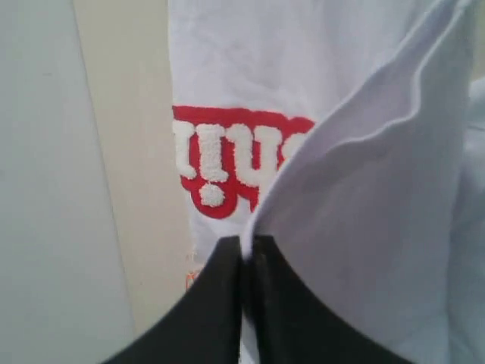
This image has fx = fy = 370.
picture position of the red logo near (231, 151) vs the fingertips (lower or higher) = higher
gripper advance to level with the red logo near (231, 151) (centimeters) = 15.4
